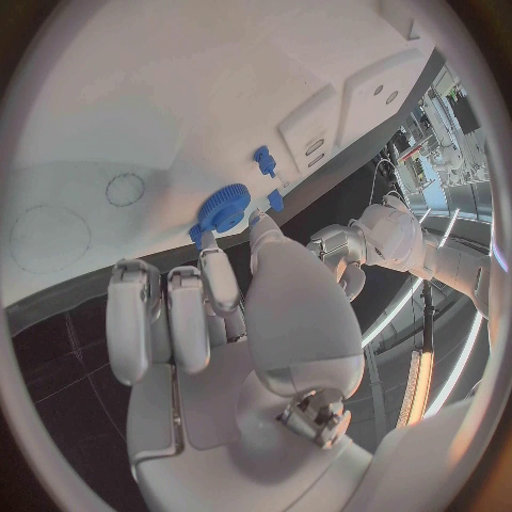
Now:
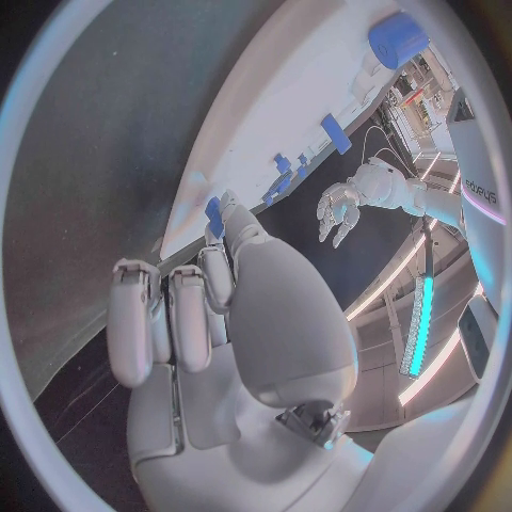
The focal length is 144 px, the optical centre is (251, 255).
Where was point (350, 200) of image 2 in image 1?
[352, 255]
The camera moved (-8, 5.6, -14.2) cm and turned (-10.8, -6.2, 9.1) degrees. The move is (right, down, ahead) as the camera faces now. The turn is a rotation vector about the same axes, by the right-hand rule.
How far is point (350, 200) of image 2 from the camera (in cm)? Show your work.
Match in image 1: (352, 255)
Lens distortion: too large to triangulate
Depth by eye ≈ 31.2 cm
